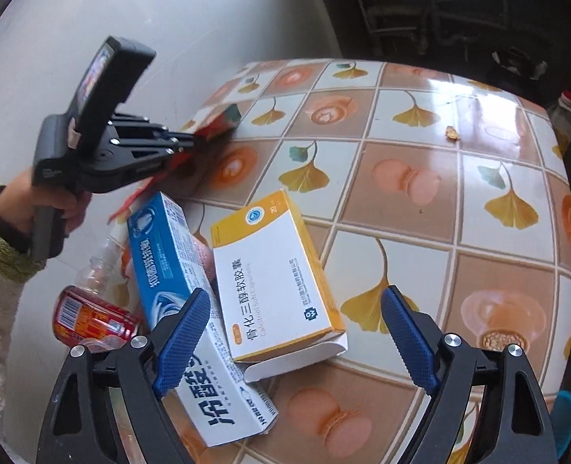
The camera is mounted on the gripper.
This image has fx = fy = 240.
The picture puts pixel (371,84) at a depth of 26.0 centimetres.
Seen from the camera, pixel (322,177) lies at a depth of 22.1 centimetres.
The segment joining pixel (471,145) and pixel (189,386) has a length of 30.2 centimetres.
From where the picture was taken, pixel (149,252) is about 16.8 centimetres away.
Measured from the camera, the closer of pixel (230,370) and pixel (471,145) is pixel (230,370).
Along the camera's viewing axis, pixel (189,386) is 12.6 centimetres out.
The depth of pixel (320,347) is 12.9 centimetres.
